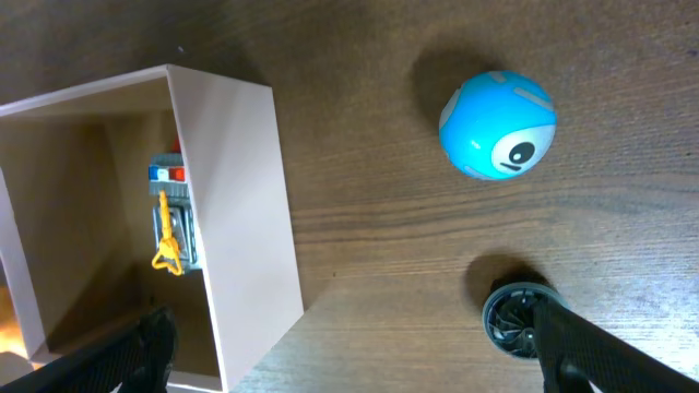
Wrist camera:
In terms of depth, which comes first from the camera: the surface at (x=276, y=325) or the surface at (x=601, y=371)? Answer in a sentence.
The surface at (x=601, y=371) sits closer.
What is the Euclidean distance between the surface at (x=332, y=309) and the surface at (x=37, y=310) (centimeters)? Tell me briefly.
Somewhere around 23.1 cm.
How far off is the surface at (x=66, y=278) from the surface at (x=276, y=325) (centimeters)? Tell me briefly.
Roughly 18.8 cm in a straight line.
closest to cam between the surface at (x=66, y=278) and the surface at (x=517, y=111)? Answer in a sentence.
The surface at (x=517, y=111) is nearer.
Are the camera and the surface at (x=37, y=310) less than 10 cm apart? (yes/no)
No
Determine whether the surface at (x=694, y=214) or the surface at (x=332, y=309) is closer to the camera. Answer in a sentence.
It looks like the surface at (x=694, y=214) is nearer.
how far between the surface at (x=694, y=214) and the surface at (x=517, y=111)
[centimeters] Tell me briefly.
13.1 cm or so.
